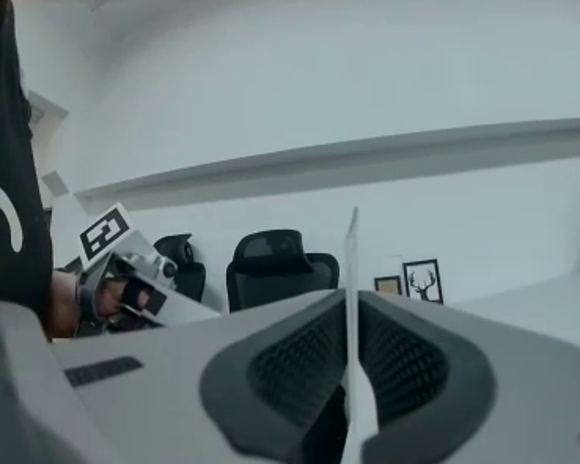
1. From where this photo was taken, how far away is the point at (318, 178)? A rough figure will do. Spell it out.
One hundred four centimetres.
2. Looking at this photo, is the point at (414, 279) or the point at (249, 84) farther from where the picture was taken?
The point at (249, 84).
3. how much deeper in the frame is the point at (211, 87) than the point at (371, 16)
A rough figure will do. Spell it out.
Thirty-one centimetres.
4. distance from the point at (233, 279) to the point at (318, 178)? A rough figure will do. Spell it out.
Fifty-seven centimetres.
